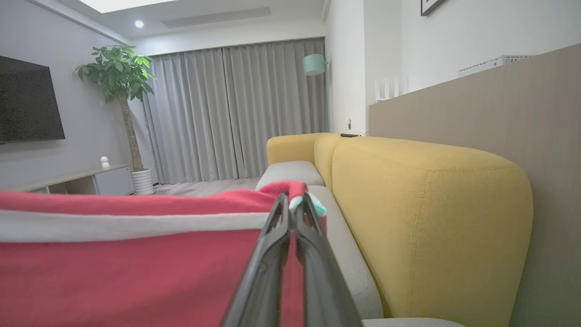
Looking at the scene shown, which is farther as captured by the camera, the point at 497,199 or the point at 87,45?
the point at 87,45

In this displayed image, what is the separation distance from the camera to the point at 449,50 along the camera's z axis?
44.17 inches

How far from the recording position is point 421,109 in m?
0.983

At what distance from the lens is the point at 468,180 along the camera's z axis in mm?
480

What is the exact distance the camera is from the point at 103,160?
99.66 inches

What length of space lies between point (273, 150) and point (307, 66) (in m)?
1.171

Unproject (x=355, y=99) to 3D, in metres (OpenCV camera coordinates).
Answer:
(0.562, -0.715, 1.944)

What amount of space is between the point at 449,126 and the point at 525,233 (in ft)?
1.496

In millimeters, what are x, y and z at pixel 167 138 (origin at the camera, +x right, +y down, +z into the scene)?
(-1990, -703, 3594)

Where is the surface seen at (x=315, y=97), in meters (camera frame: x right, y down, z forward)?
(0.383, -1.311, 3.472)

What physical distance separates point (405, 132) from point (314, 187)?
64.7 cm

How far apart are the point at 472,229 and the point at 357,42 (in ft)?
5.736

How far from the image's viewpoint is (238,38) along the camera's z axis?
325.8 centimetres

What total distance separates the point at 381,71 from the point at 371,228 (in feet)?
4.443

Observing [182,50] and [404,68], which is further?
[182,50]

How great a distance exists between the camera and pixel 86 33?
2542mm

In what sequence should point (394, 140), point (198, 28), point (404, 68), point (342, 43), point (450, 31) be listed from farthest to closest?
1. point (198, 28)
2. point (342, 43)
3. point (404, 68)
4. point (450, 31)
5. point (394, 140)

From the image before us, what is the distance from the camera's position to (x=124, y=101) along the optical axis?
2.824 metres

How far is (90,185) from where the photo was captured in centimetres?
221.5

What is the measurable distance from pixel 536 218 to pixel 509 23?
78.1 centimetres

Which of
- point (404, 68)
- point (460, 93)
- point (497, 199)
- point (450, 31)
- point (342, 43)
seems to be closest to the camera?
point (497, 199)

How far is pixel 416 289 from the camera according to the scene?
54.4 centimetres
